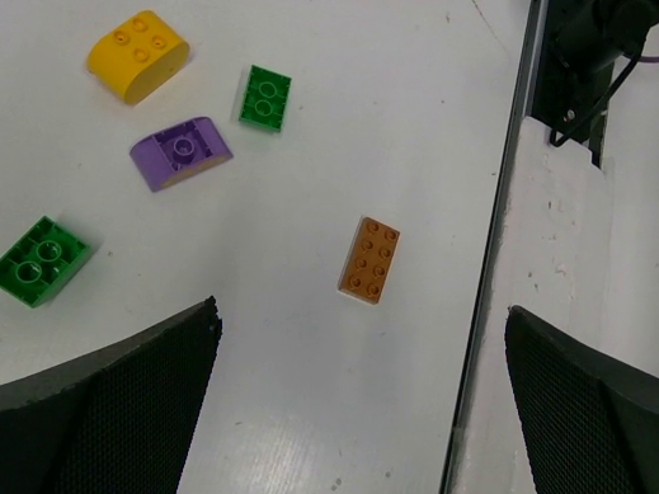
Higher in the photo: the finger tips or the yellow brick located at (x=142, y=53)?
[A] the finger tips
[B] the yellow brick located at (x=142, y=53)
[B] the yellow brick located at (x=142, y=53)
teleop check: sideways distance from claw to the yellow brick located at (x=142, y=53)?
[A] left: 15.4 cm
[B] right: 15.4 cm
[A] left: 15.4 cm
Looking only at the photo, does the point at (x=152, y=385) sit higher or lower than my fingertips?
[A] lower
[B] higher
[A] lower
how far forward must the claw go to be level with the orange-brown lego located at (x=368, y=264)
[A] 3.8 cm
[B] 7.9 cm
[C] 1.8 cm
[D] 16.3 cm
[D] 16.3 cm
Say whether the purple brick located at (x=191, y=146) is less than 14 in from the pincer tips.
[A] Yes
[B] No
[A] Yes
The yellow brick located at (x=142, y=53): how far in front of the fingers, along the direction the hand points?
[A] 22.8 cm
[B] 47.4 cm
[A] 22.8 cm
